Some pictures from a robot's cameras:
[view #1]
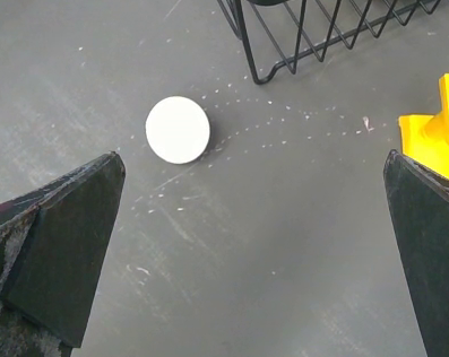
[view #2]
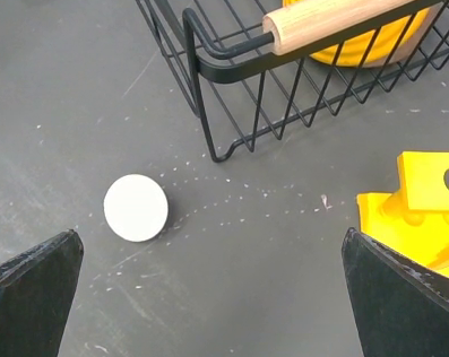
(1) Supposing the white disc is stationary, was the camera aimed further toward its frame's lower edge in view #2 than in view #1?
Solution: no
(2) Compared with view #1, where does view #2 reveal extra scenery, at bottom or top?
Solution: top
